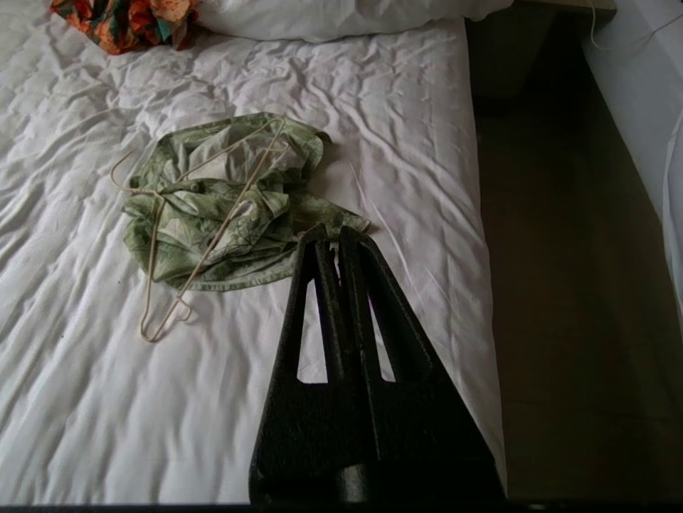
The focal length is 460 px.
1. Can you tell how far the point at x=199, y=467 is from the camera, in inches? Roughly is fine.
Roughly 19 in from the viewpoint.
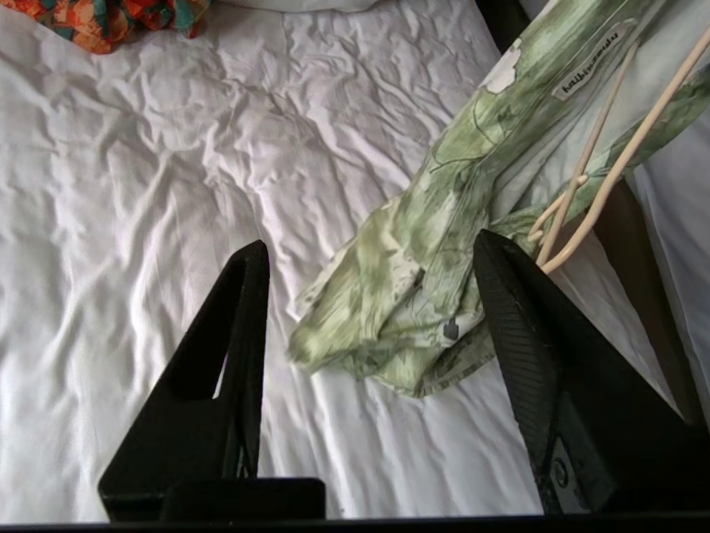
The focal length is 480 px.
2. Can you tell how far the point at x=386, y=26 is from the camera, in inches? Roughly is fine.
Roughly 35 in from the viewpoint.
